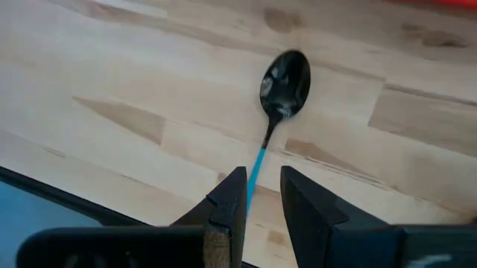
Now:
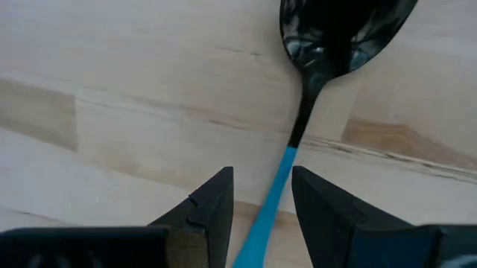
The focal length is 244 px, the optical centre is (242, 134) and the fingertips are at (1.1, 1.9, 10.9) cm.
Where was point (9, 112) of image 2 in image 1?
[134, 123]
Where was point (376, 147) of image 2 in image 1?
[301, 154]
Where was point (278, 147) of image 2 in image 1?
[256, 150]
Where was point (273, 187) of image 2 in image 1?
[254, 170]
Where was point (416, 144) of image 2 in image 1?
[319, 153]
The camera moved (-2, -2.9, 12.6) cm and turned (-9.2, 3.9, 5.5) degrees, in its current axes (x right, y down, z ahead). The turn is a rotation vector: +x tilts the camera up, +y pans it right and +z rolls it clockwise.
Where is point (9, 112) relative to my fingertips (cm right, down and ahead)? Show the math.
Match in image 1: (134, 123)
Lens distortion: small
Without the rotation = (134, 123) rotated by (9.2, -3.9, -5.5) degrees = (109, 94)
Shift in x = 109 - 9 = 100 px
Pixels from centre = 109 - 242 = -133 px
Depth = (focal length * move right - pixels from centre * move ahead) / shift = (244 * (-2) - (-133) * 12.6) / 100 = (-488 - (-1675.8)) / 100 = 1187.8 / 100 = 11.9 cm
Right of the camera = (x - centre x) * depth / focal length = (9 - 242) * 11.9 / 244 = -11.4 cm
Down from the camera = (y - centre y) * depth / focal length = (112 - 134) * 11.9 / 244 = -1.1 cm
Offset = (right, down, depth) - fingertips = (-11.4, -1.1, 11.9) - (1.1, 1.9, 10.9) = (-12.5, -3.0, 1.0) cm
Would closing now pinch that exact spot? no
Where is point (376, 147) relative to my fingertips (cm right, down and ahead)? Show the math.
Match in image 1: (301, 154)
Lens distortion: small
Without the rotation = (301, 154) rotated by (9.2, -3.9, -5.5) degrees = (283, 110)
Shift in x = 283 - 376 = -93 px
Pixels from centre = 283 - 242 = 41 px
Depth = (focal length * move right - pixels from centre * move ahead) / shift = (244 * (-2) - 41 * 12.6) / (-93) = (-488 - 516.6) / (-93) = -1004.6 / (-93) = 10.8 cm
Right of the camera = (x - centre x) * depth / focal length = (376 - 242) * 10.8 / 244 = 5.9 cm
Down from the camera = (y - centre y) * depth / focal length = (147 - 134) * 10.8 / 244 = 0.6 cm
Offset = (right, down, depth) - fingertips = (5.9, 0.6, 10.8) - (1.1, 1.9, 10.9) = (4.8, -1.3, -0.1) cm
Would closing now pinch that exact spot? maybe
